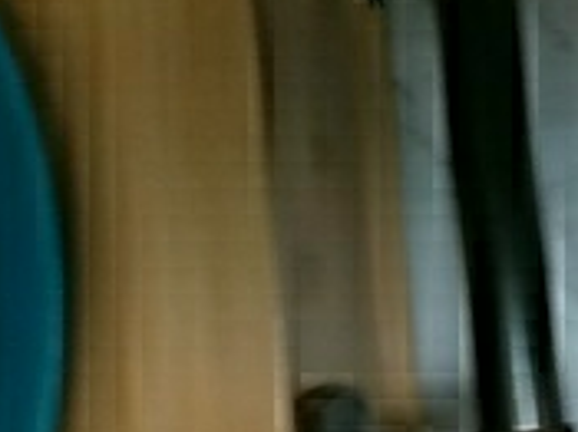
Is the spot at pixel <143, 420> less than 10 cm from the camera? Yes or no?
No
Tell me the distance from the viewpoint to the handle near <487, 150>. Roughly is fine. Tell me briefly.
Its depth is about 24 cm.
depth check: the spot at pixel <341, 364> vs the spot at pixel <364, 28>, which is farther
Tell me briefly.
the spot at pixel <364, 28>
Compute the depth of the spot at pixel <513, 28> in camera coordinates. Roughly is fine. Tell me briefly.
About 24 cm.
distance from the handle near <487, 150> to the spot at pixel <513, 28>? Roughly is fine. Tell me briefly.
Roughly 3 cm in a straight line.
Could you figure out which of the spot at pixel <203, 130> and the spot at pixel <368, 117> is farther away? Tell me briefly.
That would be the spot at pixel <368, 117>.
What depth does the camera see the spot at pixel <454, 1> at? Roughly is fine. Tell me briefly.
Roughly 24 cm.
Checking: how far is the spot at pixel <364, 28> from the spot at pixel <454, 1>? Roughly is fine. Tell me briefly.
My estimate is 7 cm.
